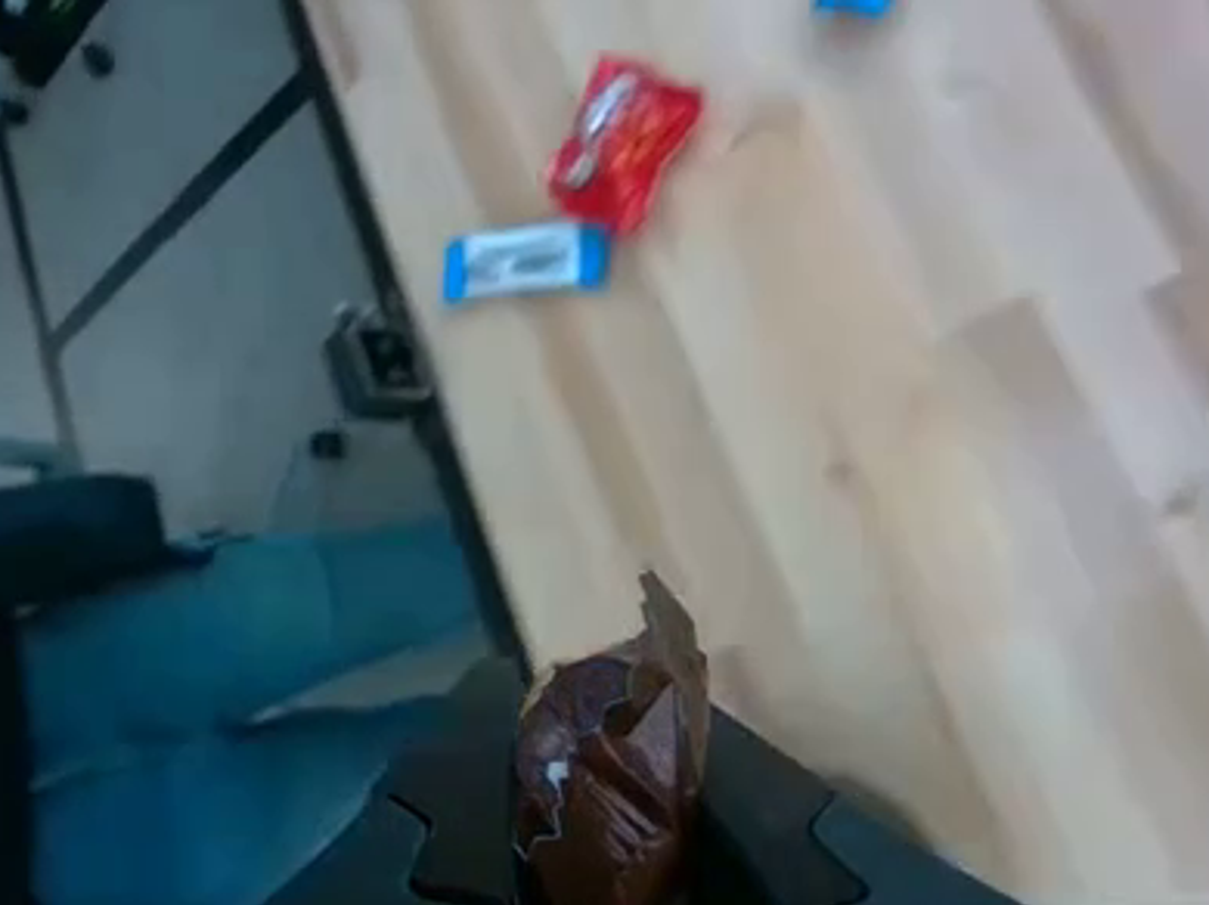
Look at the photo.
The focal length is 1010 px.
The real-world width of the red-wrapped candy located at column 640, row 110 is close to 46mm.
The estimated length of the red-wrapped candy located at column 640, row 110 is 72mm.
